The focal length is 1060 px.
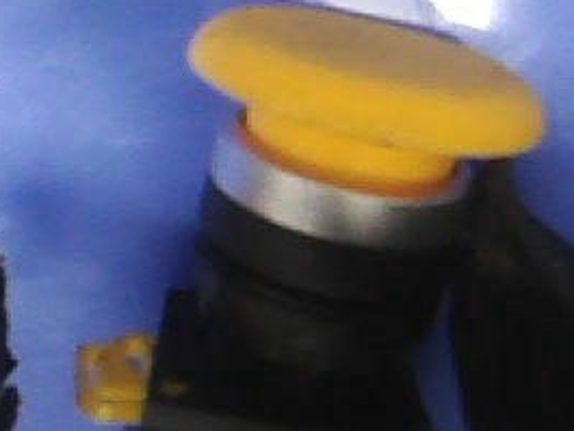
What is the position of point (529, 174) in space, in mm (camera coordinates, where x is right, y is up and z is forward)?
(31, 5, 139)

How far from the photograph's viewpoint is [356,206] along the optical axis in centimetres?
10.7

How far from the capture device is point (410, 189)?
0.363ft

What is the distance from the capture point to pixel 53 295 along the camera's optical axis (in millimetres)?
142

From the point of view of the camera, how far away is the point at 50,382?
145 mm

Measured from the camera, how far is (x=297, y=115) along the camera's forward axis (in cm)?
10.7

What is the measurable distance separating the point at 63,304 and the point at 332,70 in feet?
0.182

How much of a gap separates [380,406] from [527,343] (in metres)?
0.017

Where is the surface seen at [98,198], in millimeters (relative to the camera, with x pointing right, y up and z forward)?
(-24, 2, 138)

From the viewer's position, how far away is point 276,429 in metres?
0.113

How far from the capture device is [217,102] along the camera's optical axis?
135 mm

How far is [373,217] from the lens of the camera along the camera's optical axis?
0.108 metres

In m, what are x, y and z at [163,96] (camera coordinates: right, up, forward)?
(-0.016, 0.015, 0.134)

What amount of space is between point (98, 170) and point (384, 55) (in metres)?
0.044

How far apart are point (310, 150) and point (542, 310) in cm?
2.7

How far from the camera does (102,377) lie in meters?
0.122

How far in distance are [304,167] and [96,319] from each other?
4.7cm
